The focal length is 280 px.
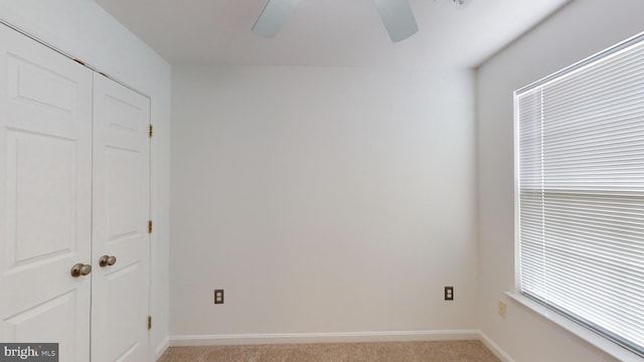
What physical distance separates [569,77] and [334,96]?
1643mm

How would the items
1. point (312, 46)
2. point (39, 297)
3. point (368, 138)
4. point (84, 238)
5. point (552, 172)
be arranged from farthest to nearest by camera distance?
1. point (368, 138)
2. point (312, 46)
3. point (552, 172)
4. point (84, 238)
5. point (39, 297)

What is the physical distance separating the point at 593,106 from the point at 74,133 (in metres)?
2.84

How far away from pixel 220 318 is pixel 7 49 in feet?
7.34

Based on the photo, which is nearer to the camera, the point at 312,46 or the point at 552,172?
the point at 552,172

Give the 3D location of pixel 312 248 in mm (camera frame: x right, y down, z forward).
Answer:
(-87, 616, 2518)

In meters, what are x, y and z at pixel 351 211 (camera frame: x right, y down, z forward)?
(0.27, 0.28, 2.54)

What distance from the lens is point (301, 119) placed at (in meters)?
2.53

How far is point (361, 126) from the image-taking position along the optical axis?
2.56 meters

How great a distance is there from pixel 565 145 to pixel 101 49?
2.91m

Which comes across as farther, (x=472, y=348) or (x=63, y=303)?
(x=472, y=348)

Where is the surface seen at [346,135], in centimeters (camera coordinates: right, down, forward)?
(23, -42, 255)

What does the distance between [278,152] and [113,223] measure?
1.31 metres

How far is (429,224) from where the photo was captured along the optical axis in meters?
2.55

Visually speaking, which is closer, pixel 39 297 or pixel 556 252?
pixel 39 297

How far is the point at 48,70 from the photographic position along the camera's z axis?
1338mm

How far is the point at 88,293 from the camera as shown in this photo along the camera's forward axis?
5.16ft

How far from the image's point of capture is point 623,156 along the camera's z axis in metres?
1.40

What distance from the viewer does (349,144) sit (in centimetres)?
255

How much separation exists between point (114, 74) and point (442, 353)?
321 cm

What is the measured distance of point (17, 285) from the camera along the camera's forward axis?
3.92ft

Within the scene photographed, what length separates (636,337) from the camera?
1.35 m

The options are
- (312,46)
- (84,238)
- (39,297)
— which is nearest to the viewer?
(39,297)
